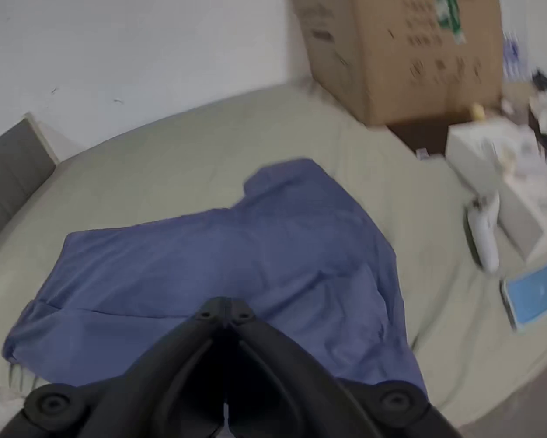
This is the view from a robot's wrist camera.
Let me know the depth of the spot at pixel column 49, row 55. Roughly is fine. Write numbers in words.
sixty-nine centimetres
Check whether the distance from the camera to the spot at pixel column 429, row 267 is below 58 centimetres. Return a boolean.
true
How far is the spot at pixel column 268, row 337 from where the picture was taken? Roughly is fine. Write numbers in words.
eight centimetres
